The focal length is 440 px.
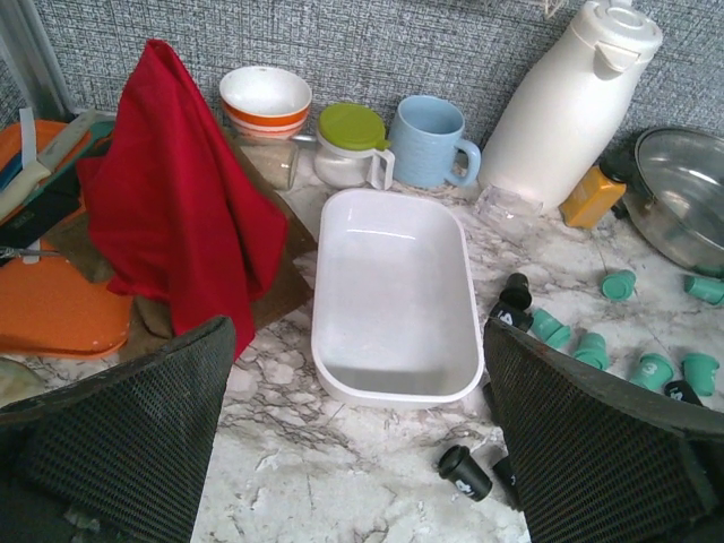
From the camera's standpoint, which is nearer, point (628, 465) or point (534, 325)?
point (628, 465)

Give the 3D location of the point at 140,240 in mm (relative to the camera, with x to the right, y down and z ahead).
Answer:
(-221, -33, 440)

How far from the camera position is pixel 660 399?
8.1 centimetres

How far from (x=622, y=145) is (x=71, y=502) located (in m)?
0.839

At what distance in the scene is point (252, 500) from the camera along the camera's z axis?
37.1cm

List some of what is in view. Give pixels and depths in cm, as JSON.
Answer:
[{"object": "white storage basket", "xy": [390, 385], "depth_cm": 45.0}, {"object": "orange tray", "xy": [57, 317], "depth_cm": 42.3}]

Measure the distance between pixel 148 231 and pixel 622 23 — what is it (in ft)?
1.728

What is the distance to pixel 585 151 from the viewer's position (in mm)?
534

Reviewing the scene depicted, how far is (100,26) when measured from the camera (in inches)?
21.49

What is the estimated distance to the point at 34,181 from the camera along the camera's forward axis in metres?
0.495

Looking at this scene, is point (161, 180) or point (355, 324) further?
point (355, 324)

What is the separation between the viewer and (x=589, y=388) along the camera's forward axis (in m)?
0.086

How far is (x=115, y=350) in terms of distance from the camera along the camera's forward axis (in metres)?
0.412

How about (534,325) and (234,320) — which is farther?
(534,325)

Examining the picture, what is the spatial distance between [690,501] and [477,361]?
1.192 feet

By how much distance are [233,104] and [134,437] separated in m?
0.516

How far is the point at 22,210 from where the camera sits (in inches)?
18.76

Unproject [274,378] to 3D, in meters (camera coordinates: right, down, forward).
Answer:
(-0.086, 0.103, 0.434)
